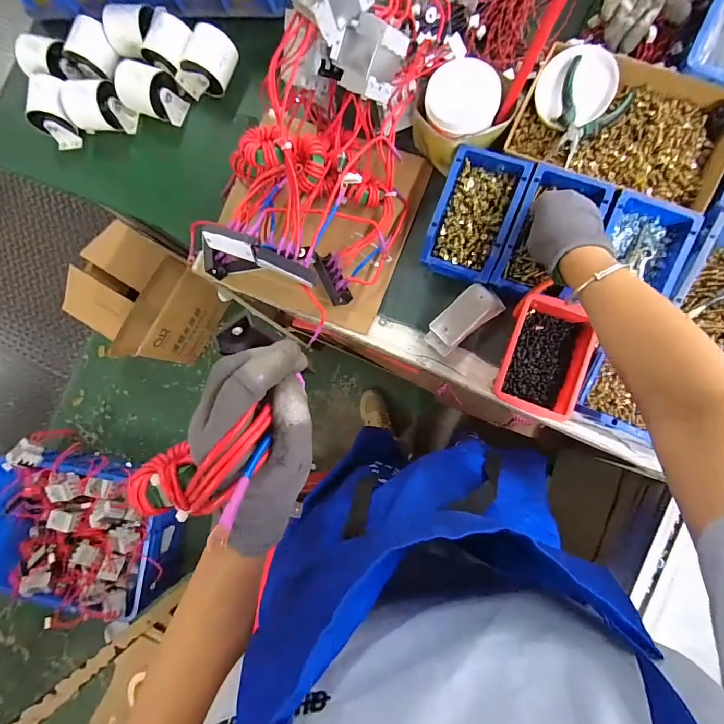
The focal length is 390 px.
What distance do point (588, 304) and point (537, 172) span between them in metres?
0.241

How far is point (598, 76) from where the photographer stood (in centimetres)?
52.5

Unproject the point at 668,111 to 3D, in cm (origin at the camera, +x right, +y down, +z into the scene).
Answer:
(41.8, -34.0, 52.8)

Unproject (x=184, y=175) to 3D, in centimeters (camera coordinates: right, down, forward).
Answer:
(-37.4, -39.3, 81.9)

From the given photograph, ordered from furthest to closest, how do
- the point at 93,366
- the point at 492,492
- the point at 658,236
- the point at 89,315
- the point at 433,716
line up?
1. the point at 93,366
2. the point at 89,315
3. the point at 658,236
4. the point at 492,492
5. the point at 433,716

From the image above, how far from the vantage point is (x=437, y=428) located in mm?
1267

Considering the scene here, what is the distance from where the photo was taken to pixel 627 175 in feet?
1.745

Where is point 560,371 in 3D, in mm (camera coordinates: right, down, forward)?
(272, 13, 530)

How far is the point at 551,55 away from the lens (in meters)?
0.535

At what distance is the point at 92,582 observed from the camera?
1.185 metres

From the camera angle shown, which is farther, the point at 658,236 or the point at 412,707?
the point at 658,236

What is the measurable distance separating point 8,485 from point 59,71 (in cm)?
126.3

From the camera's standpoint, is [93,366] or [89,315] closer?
[89,315]

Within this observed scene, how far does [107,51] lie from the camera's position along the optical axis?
2.354 ft

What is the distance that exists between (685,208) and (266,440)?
59.6cm

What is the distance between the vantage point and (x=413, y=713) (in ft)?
0.564

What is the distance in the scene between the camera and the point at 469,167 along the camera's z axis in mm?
538

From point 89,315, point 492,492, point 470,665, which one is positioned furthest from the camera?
point 89,315

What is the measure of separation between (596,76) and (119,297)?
1.266 metres

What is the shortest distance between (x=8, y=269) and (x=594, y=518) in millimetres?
2265

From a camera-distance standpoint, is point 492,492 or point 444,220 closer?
point 492,492

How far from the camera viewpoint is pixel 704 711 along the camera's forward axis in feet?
0.506

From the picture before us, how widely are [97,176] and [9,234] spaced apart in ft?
3.990
